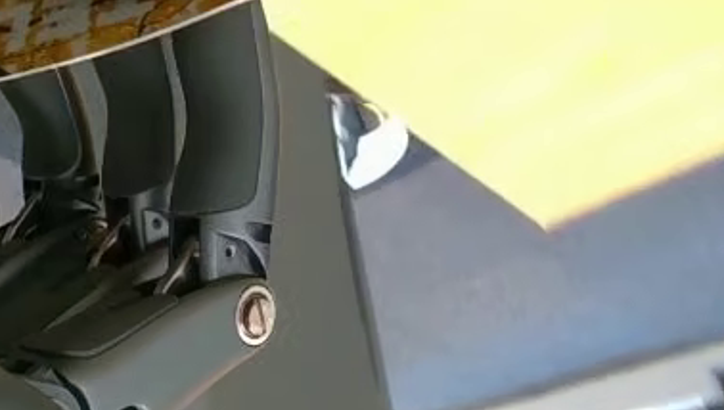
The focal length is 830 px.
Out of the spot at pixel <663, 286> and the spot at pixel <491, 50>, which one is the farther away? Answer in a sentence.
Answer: Of the spot at pixel <663, 286> and the spot at pixel <491, 50>, the more distant from the viewpoint is the spot at pixel <663, 286>.
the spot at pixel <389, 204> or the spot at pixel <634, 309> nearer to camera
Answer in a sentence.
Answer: Of the spot at pixel <389, 204> and the spot at pixel <634, 309>, the one in front from the camera's view is the spot at pixel <389, 204>.
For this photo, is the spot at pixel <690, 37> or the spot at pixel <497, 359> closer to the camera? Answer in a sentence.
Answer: Depth-wise, of the spot at pixel <690, 37> and the spot at pixel <497, 359>, the nearer is the spot at pixel <690, 37>.
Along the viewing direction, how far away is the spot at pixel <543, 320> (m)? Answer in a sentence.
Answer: The spot at pixel <543, 320> sits 2.92m from the camera.
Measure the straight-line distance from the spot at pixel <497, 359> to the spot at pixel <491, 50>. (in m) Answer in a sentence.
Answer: The straight-line distance between the spot at pixel <497, 359> and the spot at pixel <491, 50> is 2.88m.
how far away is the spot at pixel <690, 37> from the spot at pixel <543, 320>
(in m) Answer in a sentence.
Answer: A string stretched from the spot at pixel <543, 320> to the spot at pixel <690, 37> would measure 2.57m.
